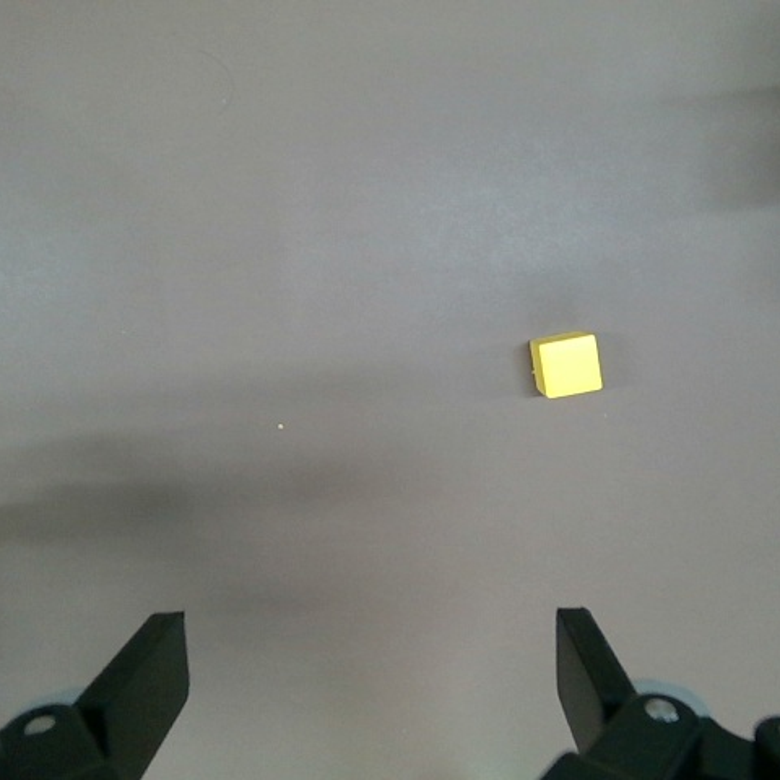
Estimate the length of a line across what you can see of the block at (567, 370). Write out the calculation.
Real size ≈ 5.4 cm
Edges: (561, 334), (571, 394)
Apparent size = √((571 − 561)² + (394 − 334)²) = 61 px
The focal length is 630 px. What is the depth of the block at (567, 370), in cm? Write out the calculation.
Distance from the camera = focal length × real size ÷ apparent size = 630 × 5.4 ÷ 61 = 55.8 cm
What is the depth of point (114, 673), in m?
0.120
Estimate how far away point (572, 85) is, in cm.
55.8
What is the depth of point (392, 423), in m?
0.608
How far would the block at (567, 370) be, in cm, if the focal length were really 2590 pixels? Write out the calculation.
Distance from the camera = focal length × real size ÷ apparent size = 2590 × 5.4 ÷ 61 = 229.3 cm
